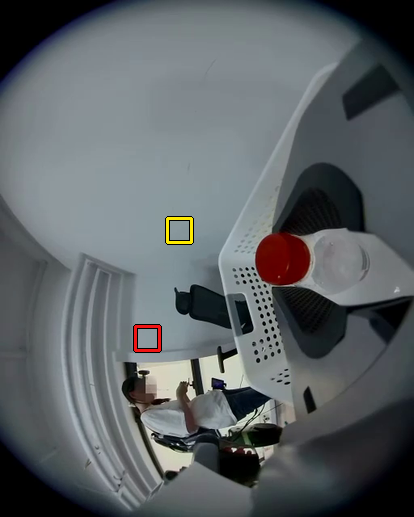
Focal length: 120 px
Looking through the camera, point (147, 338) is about 114.9 cm away.
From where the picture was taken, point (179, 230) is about 88.7 cm away.
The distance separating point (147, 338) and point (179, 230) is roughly 122.3 cm.
